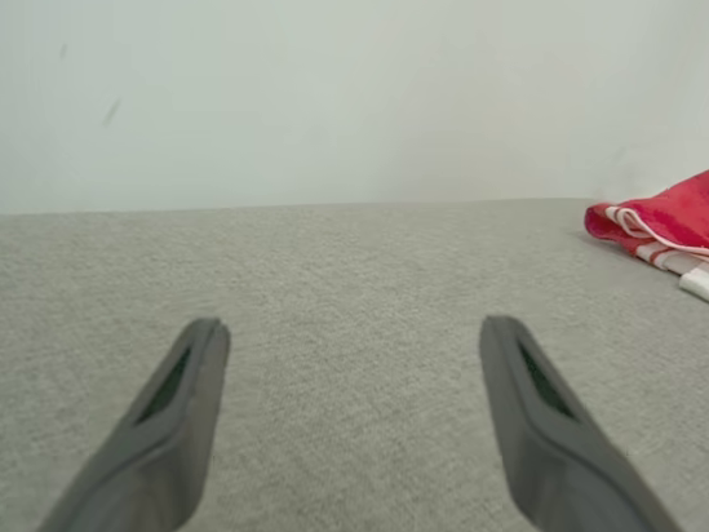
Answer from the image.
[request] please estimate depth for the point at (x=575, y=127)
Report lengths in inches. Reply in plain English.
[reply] Measured from the camera, the point at (x=575, y=127) is 27.9 in away.
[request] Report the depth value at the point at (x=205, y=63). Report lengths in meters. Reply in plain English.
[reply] In camera coordinates, the point at (x=205, y=63) has a depth of 0.431 m.
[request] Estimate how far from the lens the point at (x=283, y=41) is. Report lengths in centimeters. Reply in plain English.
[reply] The z-distance from the camera to the point at (x=283, y=41) is 45.6 cm.
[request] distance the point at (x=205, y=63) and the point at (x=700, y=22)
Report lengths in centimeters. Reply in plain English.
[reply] The 3D distance between the point at (x=205, y=63) and the point at (x=700, y=22) comes to 61.2 cm.
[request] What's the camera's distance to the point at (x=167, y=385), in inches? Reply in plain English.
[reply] Measured from the camera, the point at (x=167, y=385) is 3.6 in away.
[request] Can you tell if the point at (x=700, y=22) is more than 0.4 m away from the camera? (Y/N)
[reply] Y
